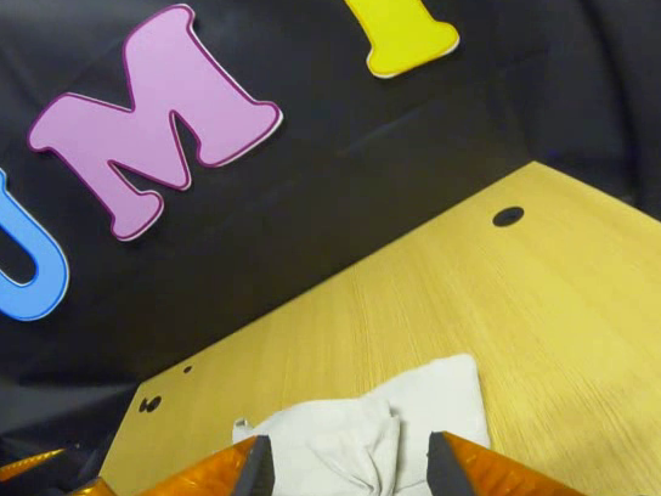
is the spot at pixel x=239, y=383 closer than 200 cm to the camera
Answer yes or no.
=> yes
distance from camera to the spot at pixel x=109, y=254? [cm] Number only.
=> 65.0
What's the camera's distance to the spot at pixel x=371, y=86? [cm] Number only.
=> 57.4
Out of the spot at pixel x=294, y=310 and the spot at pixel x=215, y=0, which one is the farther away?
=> spot at pixel x=294, y=310
